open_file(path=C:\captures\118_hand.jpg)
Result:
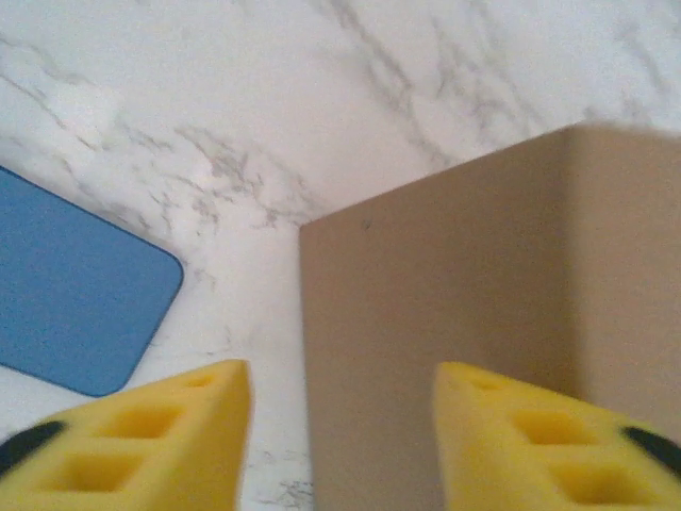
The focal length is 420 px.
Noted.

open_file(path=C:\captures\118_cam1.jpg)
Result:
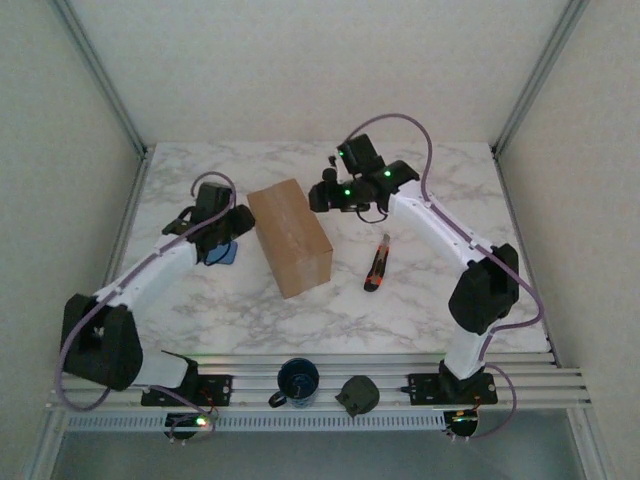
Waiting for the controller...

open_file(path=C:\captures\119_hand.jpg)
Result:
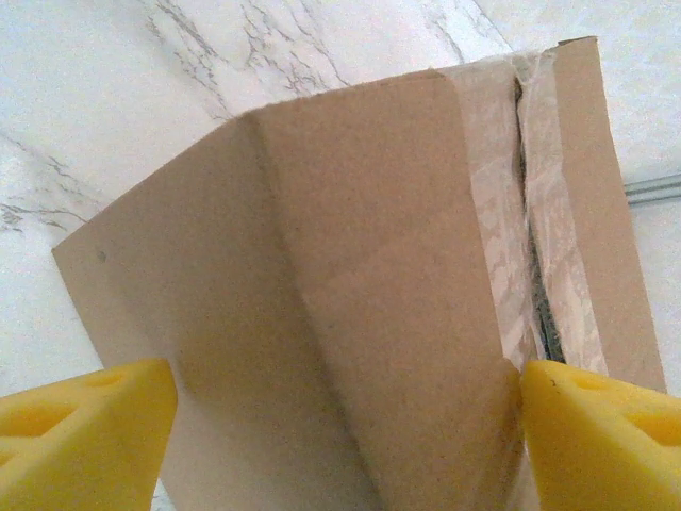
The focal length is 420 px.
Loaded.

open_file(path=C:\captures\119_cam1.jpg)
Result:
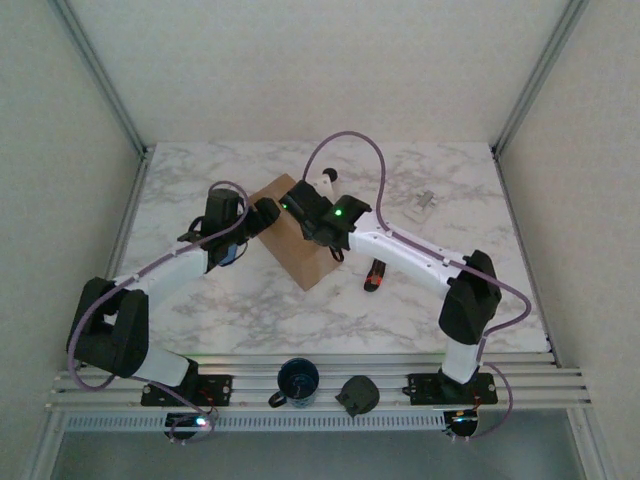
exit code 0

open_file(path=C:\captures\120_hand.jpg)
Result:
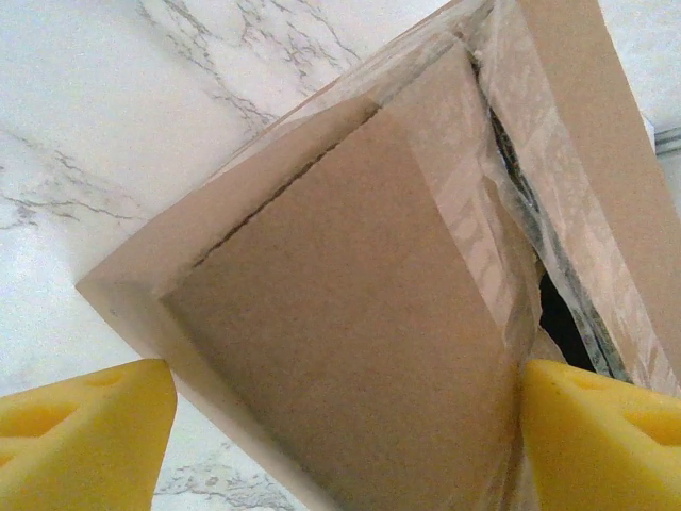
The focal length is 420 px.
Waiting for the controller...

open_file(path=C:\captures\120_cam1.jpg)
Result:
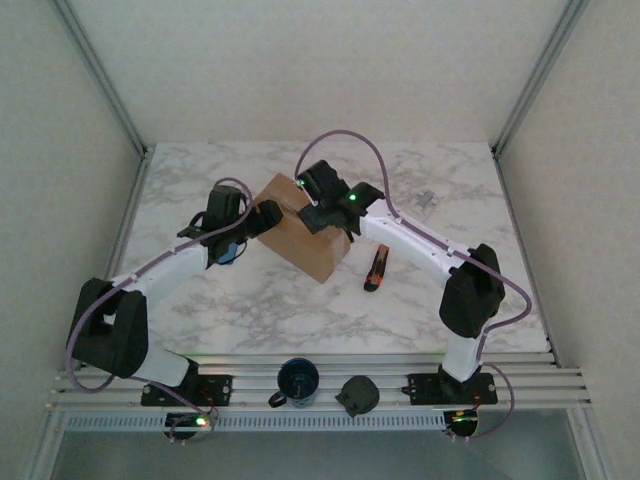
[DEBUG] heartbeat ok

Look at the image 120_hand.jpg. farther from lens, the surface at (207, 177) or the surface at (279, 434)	surface at (207, 177)
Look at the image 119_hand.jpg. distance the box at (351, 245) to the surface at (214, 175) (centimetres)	2.4
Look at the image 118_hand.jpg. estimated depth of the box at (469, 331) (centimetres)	11.0
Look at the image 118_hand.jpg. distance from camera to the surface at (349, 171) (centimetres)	24.6
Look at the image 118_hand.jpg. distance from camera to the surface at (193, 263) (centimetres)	20.7
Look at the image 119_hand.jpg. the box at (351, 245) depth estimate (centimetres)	6.4
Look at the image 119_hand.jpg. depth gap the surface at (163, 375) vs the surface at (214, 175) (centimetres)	2.5
